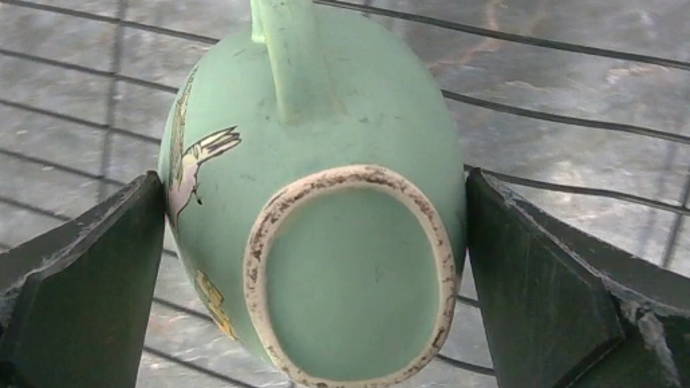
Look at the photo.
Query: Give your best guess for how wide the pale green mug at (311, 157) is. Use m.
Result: Around 0.071 m across.
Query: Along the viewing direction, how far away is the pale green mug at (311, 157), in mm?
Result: 110 mm from the camera.
